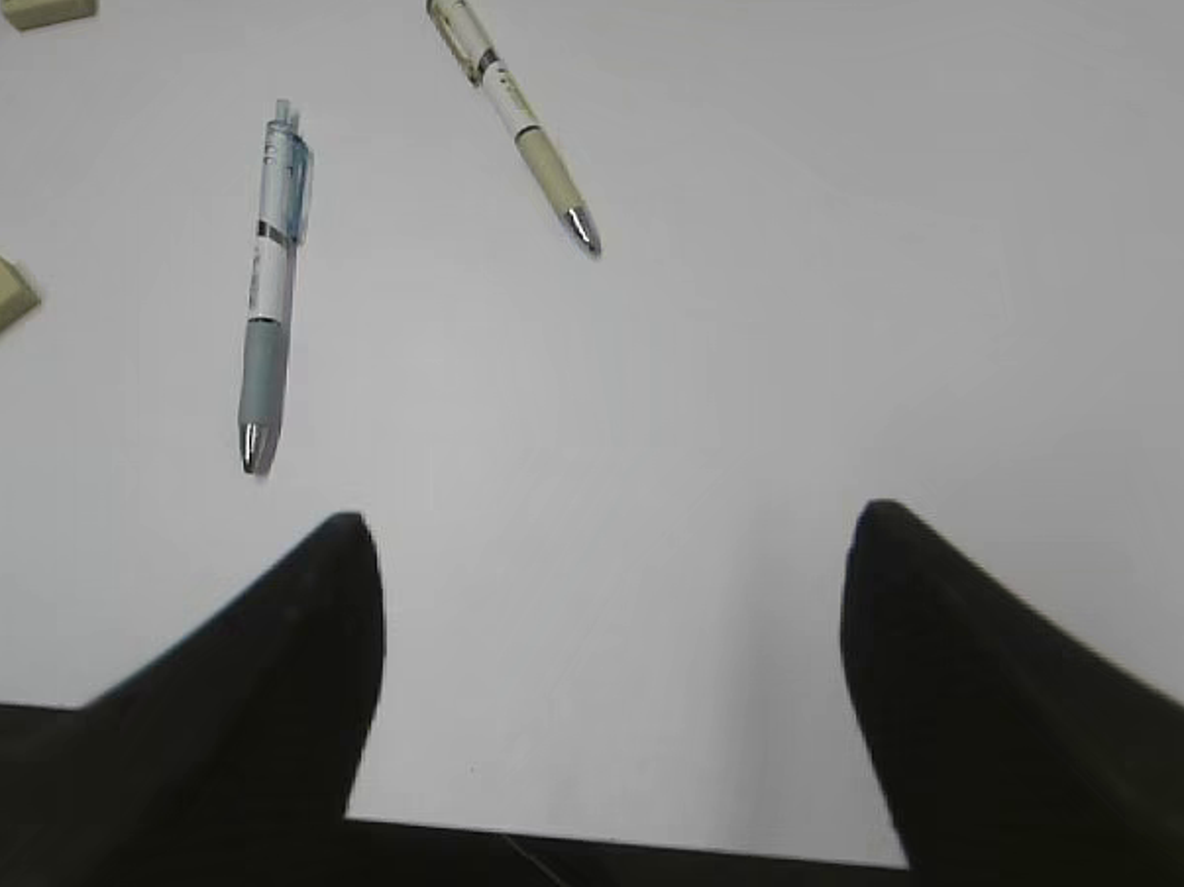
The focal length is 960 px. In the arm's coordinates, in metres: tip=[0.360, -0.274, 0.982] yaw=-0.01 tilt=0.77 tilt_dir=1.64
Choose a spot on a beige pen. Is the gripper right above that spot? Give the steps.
Beige pen: pixel (509, 108)
Where the gripper would land: (657, 668)
Error right in the picture ≈ -0.051 m
Error up in the picture ≈ 0.206 m
Picture right, in the arm's axes = (cos(yaw), sin(yaw)) = (cos(-0.01), sin(-0.01)) = (1.000, -0.010)
Picture up, in the arm's axes = (-sin(yaw), cos(yaw)) = (0.010, 1.000)
Move = error right * picture right + error up * picture up = -0.051 * (1.000, -0.010) + 0.206 * (0.010, 1.000) = (-0.049, 0.207) m
Target = tip + move = (0.360, -0.274) + (-0.049, 0.207) = (0.311, -0.067) m
Distance to move = sqrt((-0.049)^2 + 0.207^2) = 0.213 m
Lined up (within 0.02 m)? 0.213 >= 0.02, so no
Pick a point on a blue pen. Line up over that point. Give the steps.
Blue pen: pixel (266, 289)
Where the gripper would land: (657, 668)
Error right in the picture ≈ -0.135 m
Error up in the picture ≈ 0.132 m
Picture right, in the arm's axes = (cos(yaw), sin(yaw)) = (cos(-0.01), sin(-0.01)) = (1.000, -0.010)
Picture up, in the arm's axes = (-sin(yaw), cos(yaw)) = (0.010, 1.000)
Move = error right * picture right + error up * picture up = -0.135 * (1.000, -0.010) + 0.132 * (0.010, 1.000) = (-0.134, 0.133) m
Target = tip + move = (0.360, -0.274) + (-0.134, 0.133) = (0.226, -0.141) m
Distance to move = sqrt((-0.134)^2 + 0.133^2) = 0.189 m
Lined up before moving (within 0.02 m)? 0.189 >= 0.02, so no
